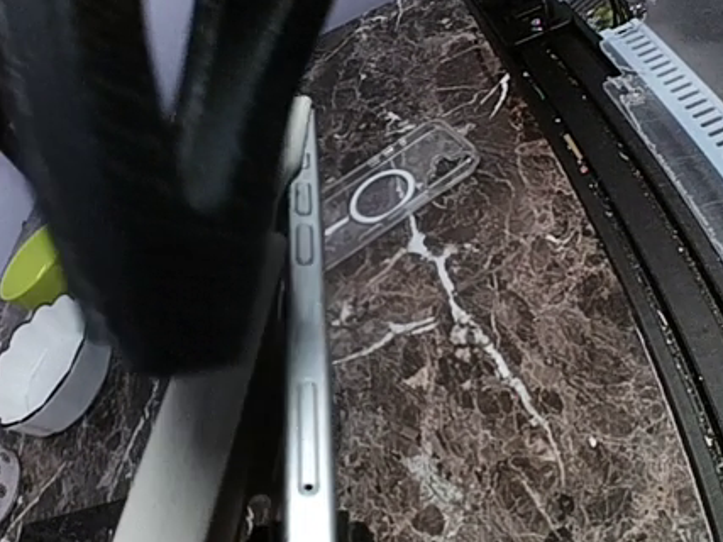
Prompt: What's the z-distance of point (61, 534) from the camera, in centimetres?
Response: Approximately 35.5 cm

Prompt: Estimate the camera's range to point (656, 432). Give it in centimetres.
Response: Approximately 24.7 cm

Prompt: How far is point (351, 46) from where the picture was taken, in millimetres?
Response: Approximately 631 mm

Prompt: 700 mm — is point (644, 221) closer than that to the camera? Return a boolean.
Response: True

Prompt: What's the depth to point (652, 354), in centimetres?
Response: Approximately 27.1 cm

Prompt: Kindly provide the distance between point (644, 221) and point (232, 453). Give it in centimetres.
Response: Approximately 31.2 cm

